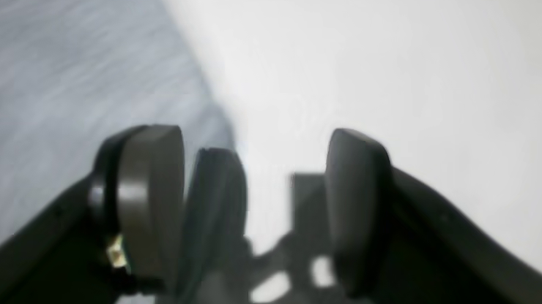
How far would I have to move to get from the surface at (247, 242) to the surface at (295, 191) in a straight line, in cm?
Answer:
~3.3 cm
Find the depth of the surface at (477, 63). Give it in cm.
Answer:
~20.2 cm
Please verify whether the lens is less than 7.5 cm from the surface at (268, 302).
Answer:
No
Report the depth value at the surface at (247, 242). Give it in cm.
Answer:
~18.6 cm
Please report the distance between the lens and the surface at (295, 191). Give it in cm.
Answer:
~18.9 cm
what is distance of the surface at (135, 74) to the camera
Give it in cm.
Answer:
~18.1 cm
